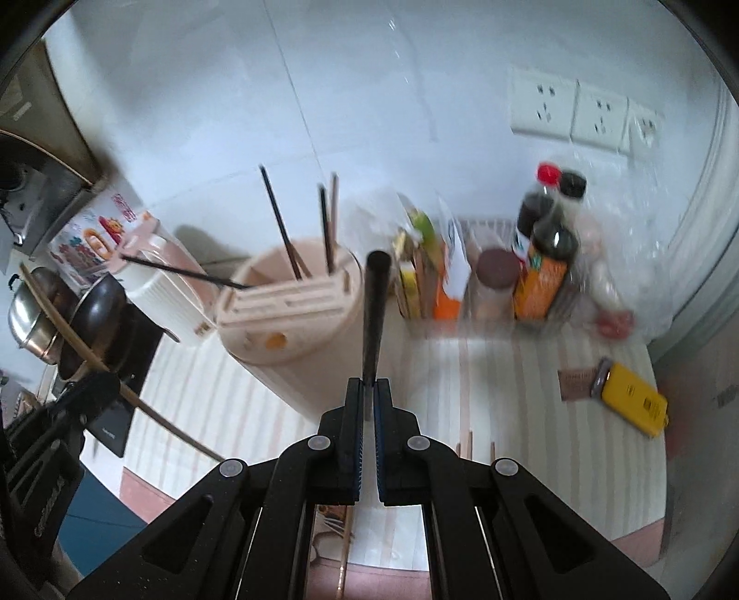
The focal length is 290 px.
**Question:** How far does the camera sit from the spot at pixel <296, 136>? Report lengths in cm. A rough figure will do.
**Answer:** approx. 31 centimeters

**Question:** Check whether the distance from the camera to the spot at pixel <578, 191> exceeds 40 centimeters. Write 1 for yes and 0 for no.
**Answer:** 0

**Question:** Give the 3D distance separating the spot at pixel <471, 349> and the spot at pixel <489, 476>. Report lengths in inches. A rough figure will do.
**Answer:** approx. 14 inches

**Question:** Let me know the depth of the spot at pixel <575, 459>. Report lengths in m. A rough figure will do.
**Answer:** approx. 0.28 meters

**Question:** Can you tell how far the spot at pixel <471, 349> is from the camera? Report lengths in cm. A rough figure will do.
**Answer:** approx. 41 centimeters

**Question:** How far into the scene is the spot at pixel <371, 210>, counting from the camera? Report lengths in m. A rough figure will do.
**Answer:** approx. 0.41 meters

